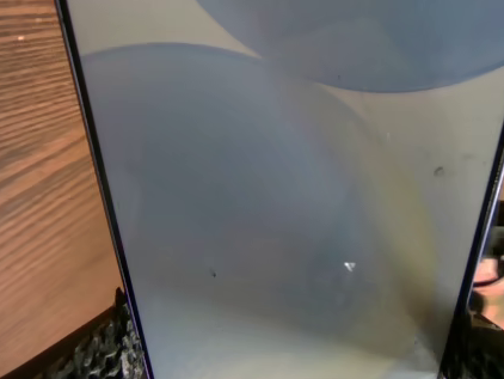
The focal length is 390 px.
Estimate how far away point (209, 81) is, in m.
0.066
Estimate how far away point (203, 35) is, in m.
0.063
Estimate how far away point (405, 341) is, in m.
0.089
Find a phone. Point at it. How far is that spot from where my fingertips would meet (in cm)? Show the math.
Where the fingertips would meet: pixel (296, 323), depth: about 9.5 cm
Phone: pixel (301, 96), depth: about 6.7 cm
Ahead = object depth - fingertip depth = 6.7 - 9.5 = -2.8 cm
Right of the fingertips: about 0.1 cm
Down from the fingertips: about -4.9 cm
Total distance = sqrt(ahead^2 + right^2 + down^2) = sqrt((-2.8)^2 + 0.1^2 + (-4.9)^2) = 5.6 cm
